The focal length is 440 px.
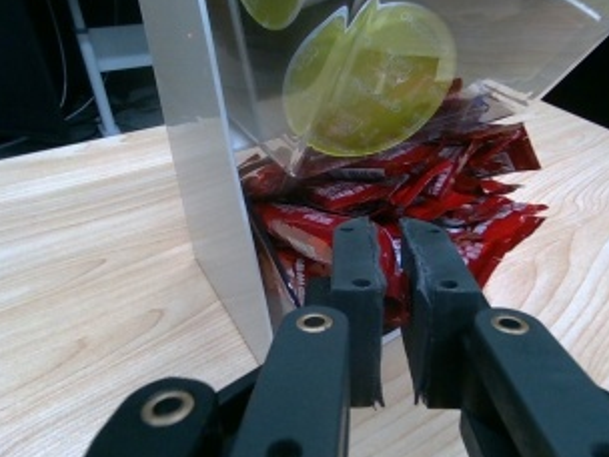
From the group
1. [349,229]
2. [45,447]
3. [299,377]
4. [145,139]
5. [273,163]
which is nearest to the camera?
[299,377]

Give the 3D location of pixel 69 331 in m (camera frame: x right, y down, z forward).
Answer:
(-0.132, 0.058, 0.257)

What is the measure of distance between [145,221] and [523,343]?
0.311 meters

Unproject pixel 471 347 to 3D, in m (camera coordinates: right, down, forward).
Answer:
(0.028, 0.020, 0.071)

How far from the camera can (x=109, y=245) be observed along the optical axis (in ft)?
1.029

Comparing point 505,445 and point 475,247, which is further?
point 475,247

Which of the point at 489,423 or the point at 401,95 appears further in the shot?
the point at 401,95

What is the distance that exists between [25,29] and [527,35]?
1515 millimetres

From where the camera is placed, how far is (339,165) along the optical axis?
15.1 centimetres

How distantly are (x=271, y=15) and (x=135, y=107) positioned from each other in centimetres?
201.8

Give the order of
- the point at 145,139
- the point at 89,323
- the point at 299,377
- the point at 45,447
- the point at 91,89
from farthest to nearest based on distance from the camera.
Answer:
the point at 91,89
the point at 145,139
the point at 89,323
the point at 45,447
the point at 299,377

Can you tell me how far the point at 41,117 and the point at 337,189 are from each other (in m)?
1.600

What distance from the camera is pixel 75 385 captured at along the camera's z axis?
230mm

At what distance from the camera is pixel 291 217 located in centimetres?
16.3

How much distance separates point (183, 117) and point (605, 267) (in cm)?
29.8

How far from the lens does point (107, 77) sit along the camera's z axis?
193.1cm

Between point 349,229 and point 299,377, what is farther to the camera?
point 349,229

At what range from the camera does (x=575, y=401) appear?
0.052m

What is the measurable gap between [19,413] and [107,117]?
1.642 metres

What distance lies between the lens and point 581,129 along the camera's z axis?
46.9 centimetres

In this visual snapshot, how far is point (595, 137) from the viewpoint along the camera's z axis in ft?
1.486

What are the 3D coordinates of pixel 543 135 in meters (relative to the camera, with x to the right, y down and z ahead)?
(0.263, -0.103, 0.456)

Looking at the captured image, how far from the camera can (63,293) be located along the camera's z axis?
0.279 metres
